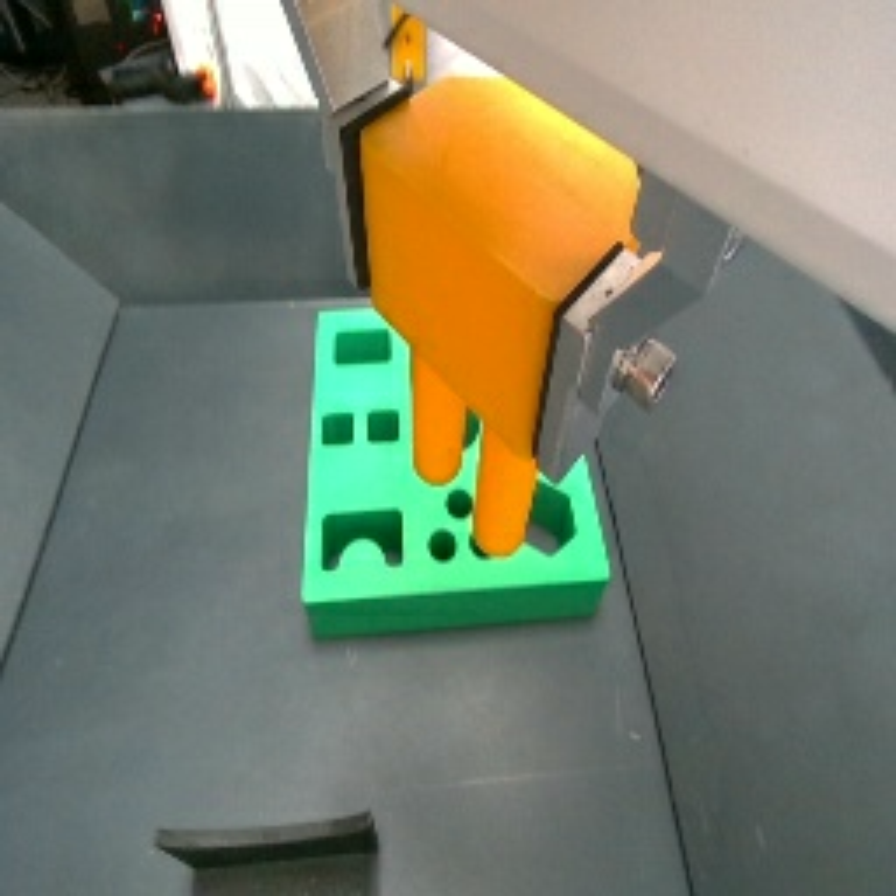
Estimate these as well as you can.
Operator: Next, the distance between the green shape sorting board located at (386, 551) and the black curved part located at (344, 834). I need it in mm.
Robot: 182
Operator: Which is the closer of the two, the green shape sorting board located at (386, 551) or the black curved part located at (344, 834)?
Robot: black curved part
